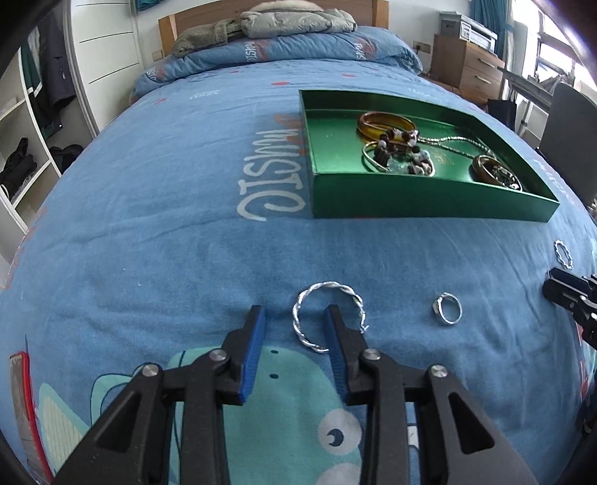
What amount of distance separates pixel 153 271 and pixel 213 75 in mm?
871

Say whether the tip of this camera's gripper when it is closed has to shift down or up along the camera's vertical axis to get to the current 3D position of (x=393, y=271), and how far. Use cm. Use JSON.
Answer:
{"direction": "up", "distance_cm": 2.3}

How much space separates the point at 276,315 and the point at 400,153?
0.625 ft

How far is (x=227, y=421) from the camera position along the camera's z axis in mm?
84

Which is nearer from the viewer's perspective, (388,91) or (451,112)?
(451,112)

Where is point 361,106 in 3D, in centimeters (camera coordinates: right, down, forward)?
(9.3, -20.4, 26.6)

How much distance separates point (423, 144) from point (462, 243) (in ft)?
0.488

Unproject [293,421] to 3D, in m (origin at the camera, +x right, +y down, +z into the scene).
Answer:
(-0.001, 0.078, 0.085)

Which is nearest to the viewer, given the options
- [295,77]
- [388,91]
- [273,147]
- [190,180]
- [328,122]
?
[190,180]

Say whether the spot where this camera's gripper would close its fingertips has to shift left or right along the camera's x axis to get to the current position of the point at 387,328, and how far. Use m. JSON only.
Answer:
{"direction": "right", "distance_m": 0.048}

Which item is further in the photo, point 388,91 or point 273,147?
point 388,91

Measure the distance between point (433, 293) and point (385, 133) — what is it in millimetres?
164

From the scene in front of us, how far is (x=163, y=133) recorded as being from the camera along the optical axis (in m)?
0.285

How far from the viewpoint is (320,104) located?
0.268 metres

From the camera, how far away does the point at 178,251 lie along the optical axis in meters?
0.141

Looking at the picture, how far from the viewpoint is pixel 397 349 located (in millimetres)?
101

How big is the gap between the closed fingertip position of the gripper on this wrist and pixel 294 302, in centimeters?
1.4

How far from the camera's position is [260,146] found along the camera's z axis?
8.37 inches

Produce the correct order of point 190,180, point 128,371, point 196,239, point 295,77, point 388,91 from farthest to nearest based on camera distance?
1. point 295,77
2. point 388,91
3. point 190,180
4. point 196,239
5. point 128,371

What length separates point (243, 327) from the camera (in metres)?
0.095

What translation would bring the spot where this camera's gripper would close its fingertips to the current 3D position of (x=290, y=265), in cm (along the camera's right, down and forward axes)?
(-0.2, -2.7, 0.1)

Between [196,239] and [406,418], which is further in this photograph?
[196,239]

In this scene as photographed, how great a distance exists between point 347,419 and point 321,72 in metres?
0.734

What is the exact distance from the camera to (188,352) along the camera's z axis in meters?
0.103

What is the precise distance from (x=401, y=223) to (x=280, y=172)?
104 mm

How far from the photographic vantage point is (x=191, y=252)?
14.0 cm

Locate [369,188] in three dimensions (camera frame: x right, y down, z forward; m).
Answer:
(0.045, -0.038, 0.131)
